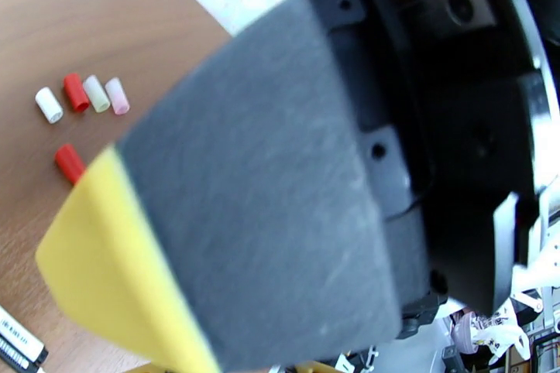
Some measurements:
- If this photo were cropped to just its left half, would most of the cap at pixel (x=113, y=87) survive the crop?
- Yes.
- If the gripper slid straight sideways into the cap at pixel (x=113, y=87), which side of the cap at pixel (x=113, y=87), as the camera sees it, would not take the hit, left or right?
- Left.
